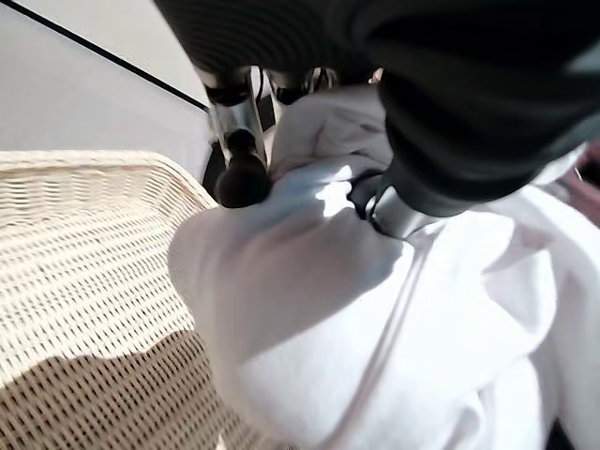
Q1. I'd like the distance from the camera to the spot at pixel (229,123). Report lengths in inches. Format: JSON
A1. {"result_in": 5}

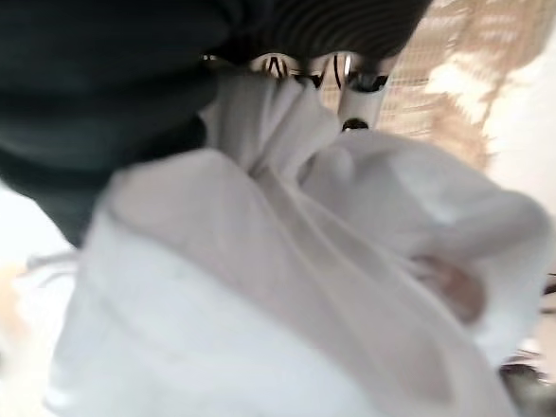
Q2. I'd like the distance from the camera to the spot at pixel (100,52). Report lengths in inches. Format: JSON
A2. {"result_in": 2}

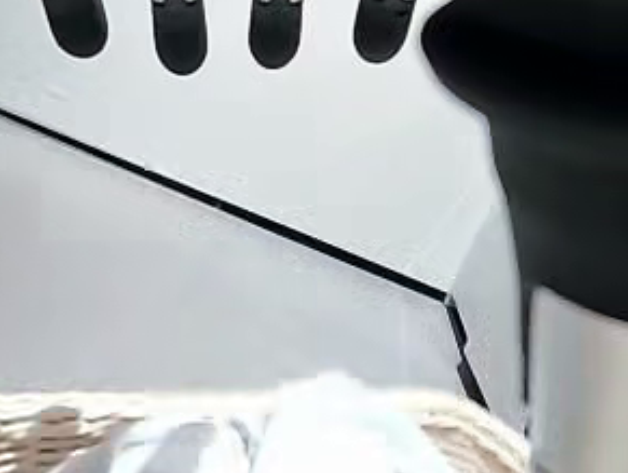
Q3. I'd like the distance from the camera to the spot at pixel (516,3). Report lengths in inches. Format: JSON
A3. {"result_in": 2}

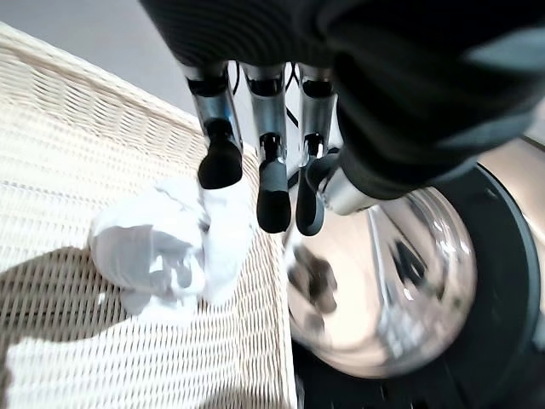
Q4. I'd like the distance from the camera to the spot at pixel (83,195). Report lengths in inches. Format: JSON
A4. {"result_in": 10}

